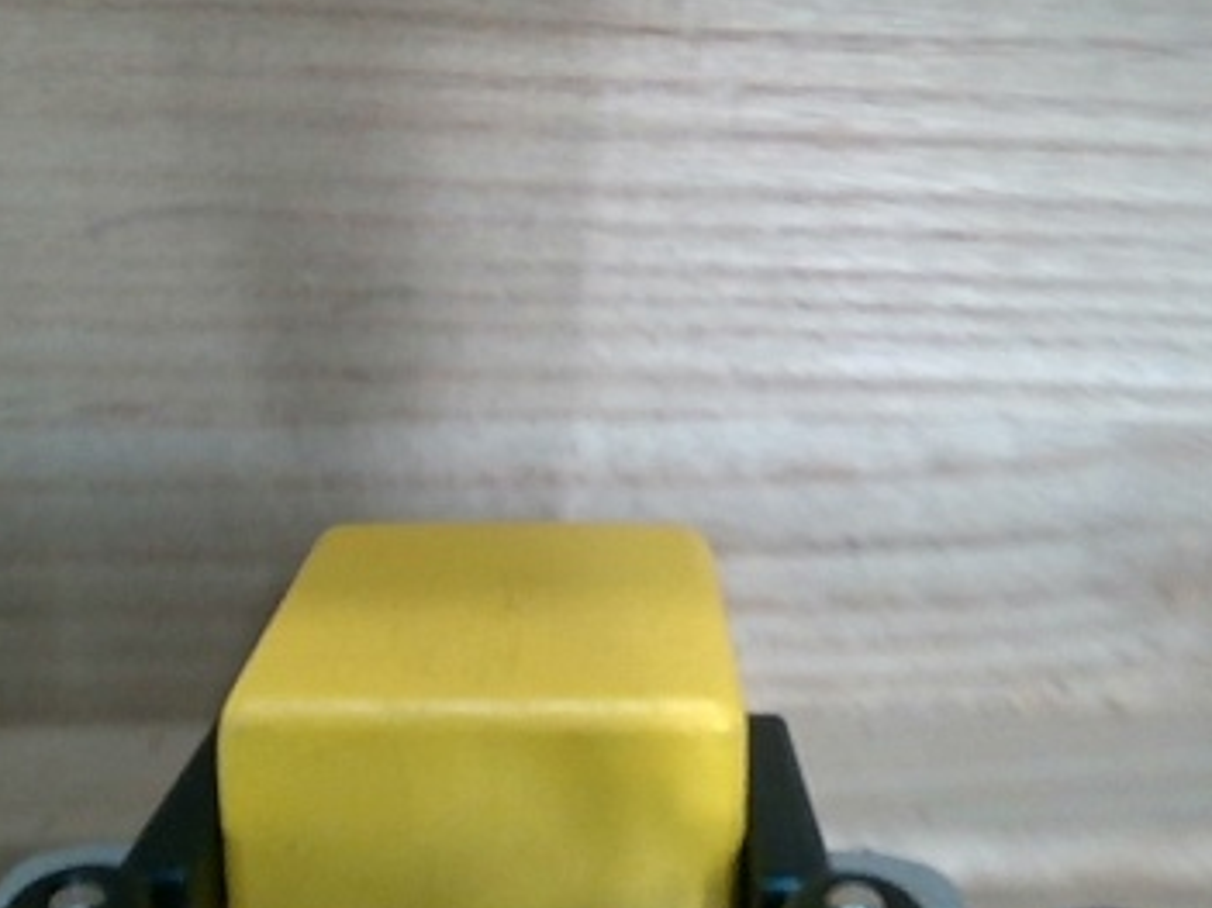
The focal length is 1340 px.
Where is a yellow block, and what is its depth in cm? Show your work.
Location: (478, 719)
Edges: (226, 825), (740, 825)
Apparent size = 740 - 226 = 514 px
Real size: about 4.8 cm
Depth = focal length * real size / apparent size = 1340 * 4.8 / 514 = 12.5 cm
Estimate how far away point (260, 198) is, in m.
0.214
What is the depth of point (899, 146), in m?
0.219
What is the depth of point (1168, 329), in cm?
22.7
